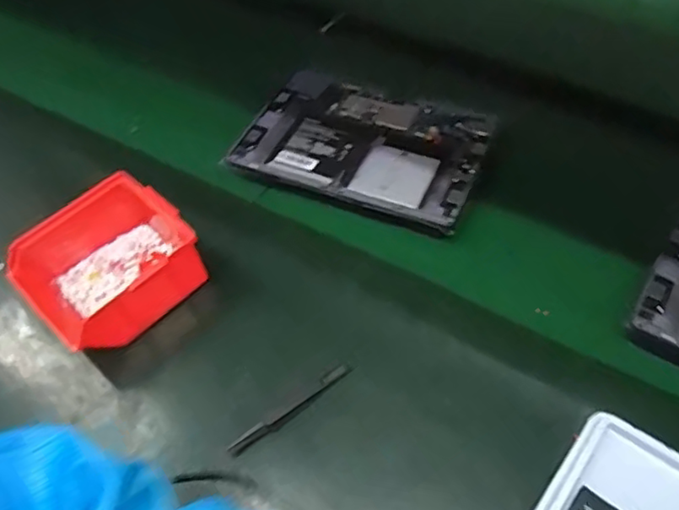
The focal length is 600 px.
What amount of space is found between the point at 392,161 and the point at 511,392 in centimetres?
27.1

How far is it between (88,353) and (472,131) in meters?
0.43

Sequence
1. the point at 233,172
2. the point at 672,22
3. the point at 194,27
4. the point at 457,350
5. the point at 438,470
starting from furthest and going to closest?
the point at 194,27 > the point at 672,22 > the point at 233,172 > the point at 457,350 > the point at 438,470

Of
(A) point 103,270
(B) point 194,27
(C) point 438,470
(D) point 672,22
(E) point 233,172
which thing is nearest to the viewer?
(C) point 438,470

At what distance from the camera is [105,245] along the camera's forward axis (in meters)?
0.60

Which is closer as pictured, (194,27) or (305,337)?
(305,337)

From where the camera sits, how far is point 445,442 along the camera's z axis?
1.507 ft

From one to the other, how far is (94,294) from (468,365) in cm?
34.7

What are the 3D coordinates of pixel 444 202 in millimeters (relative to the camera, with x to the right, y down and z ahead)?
(102, -51, 582)

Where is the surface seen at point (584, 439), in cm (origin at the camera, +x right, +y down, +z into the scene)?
(17.8, 13.4, 43.1)

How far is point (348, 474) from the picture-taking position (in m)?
0.46

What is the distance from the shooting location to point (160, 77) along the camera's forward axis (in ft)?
4.13

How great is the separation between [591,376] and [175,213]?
0.39 m

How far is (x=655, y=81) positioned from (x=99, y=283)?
77.2cm

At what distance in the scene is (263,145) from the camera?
65.9 cm

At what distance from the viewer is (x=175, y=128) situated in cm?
130.6

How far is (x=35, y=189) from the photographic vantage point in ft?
2.20

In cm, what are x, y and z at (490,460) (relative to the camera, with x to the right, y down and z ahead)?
(11.2, 15.3, 44.2)

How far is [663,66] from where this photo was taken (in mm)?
833

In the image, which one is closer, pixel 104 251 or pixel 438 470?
pixel 438 470

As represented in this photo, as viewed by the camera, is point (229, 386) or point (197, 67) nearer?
point (229, 386)

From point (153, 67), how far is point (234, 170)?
719 millimetres

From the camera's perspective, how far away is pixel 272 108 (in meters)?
0.69
